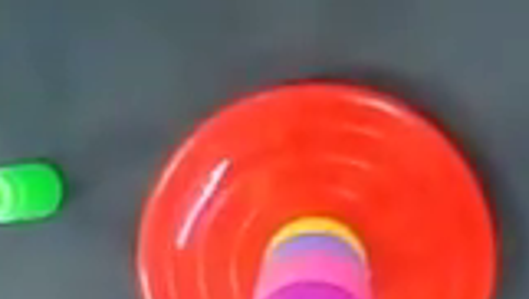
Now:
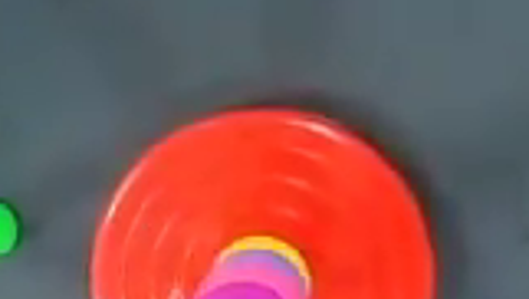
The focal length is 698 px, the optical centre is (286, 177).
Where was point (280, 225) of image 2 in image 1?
[338, 205]
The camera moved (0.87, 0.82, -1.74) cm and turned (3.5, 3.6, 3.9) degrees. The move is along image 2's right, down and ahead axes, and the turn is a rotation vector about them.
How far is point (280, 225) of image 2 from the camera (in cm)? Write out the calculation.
In image 1: (338, 205)
Lens distortion: small
Without the rotation = (338, 205) rotated by (-3.5, -3.6, -3.9) degrees = (297, 246)
Disparity in y = 246 - 225 = 21 px
Pixels from centre = 246 - 177 = 69 px
Depth = (focal length × move down - pixels from centre × move ahead) / disparity = (698 × 0.82 - 69 × (-1.74)) / 21 = (572.36 - (-120.06)) / 21 = 692.42 / 21 = 33.0 cm
